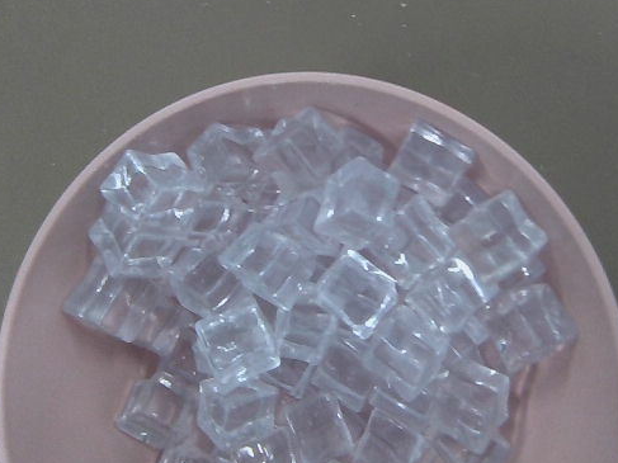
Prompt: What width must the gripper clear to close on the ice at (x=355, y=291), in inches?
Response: The ice at (x=355, y=291) measures 1.0 inches across.

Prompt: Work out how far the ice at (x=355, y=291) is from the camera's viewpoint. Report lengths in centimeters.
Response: The ice at (x=355, y=291) sits 21.7 centimeters from the camera.

